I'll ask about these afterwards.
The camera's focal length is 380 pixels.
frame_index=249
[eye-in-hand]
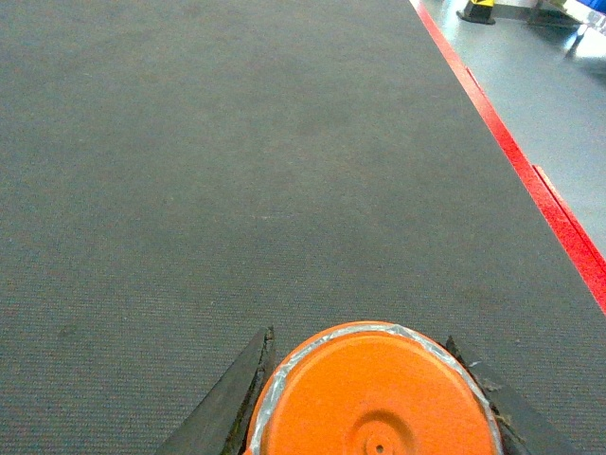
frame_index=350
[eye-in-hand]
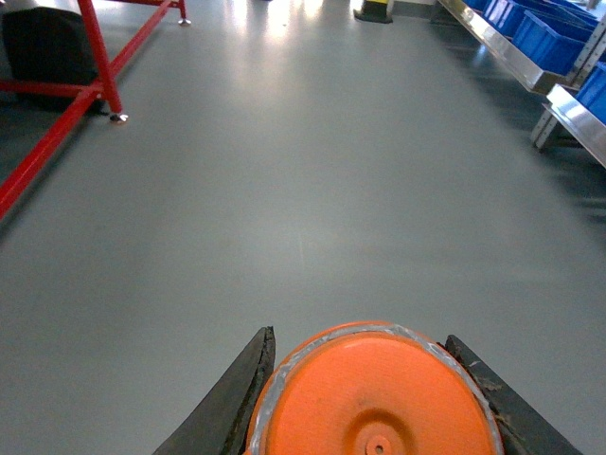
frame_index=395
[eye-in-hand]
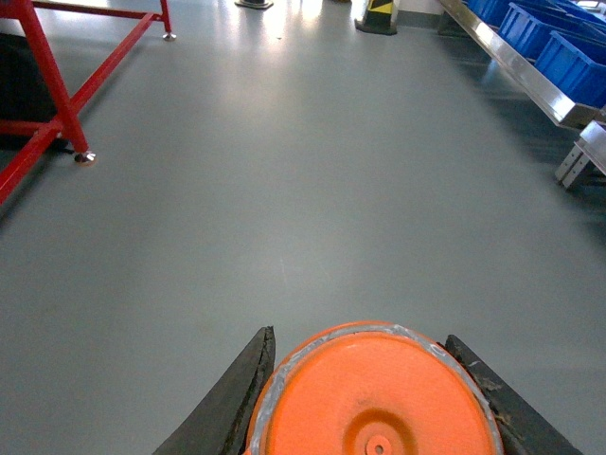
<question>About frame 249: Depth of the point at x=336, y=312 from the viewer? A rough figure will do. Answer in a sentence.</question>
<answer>It's about 0.27 m away.</answer>
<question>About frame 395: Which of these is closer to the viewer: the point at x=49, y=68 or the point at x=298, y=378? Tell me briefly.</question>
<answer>The point at x=298, y=378, by the look of it.</answer>
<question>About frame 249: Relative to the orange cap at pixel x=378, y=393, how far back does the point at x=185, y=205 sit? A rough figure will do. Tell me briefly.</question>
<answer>Something like 0.26 m.</answer>
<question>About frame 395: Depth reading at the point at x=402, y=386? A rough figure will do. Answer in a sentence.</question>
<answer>I'd say 0.07 m.</answer>
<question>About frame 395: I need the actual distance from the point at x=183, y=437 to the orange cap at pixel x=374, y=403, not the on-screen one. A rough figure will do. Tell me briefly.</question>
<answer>Roughly 0.03 m.</answer>
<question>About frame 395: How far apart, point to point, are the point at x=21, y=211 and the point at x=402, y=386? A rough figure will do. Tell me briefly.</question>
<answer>1.68 m or so.</answer>
